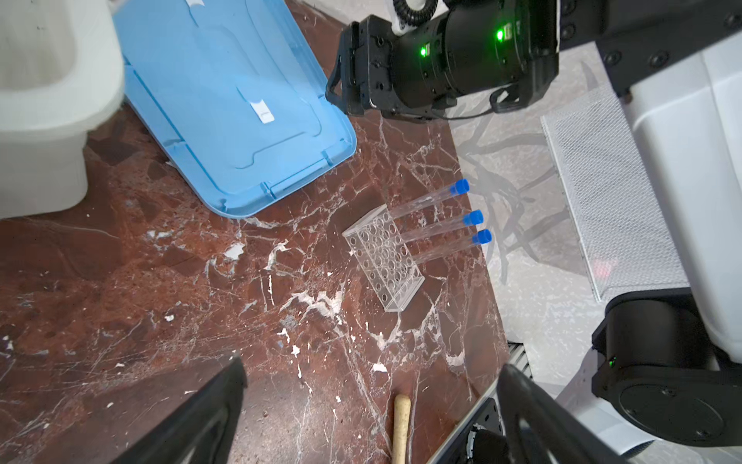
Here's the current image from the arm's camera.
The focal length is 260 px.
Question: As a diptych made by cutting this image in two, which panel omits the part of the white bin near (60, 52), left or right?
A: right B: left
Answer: A

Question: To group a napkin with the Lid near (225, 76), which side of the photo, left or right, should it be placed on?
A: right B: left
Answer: B

